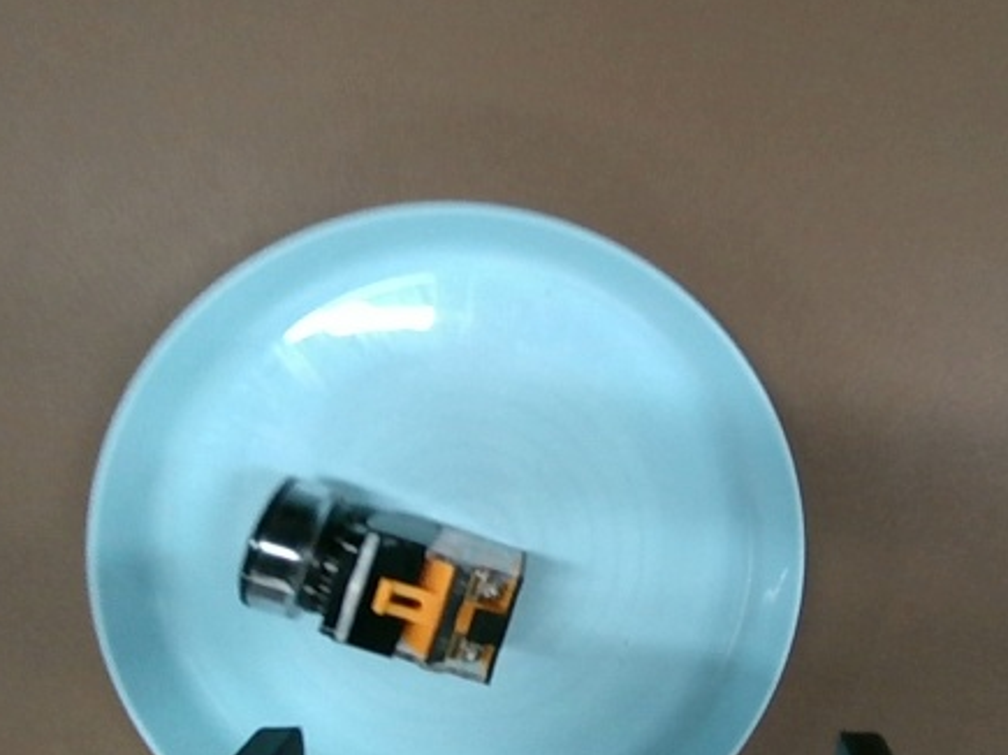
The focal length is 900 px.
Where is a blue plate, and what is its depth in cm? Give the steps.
Pixel: (645, 360)
Edge pixels: (154, 350), (742, 746)
Span in pixels = sqrt((742 - 154)^2 + (746 - 350)^2) = 709 px
Physical span ≈ 18.6 cm
Distance = focal length * physical span / span in pixels = 900 * 18.6 / 709 = 23.6 cm
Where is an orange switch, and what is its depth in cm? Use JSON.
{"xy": [388, 589], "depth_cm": 21.5}
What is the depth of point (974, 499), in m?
0.267
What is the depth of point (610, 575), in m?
0.254
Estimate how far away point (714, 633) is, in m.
0.254
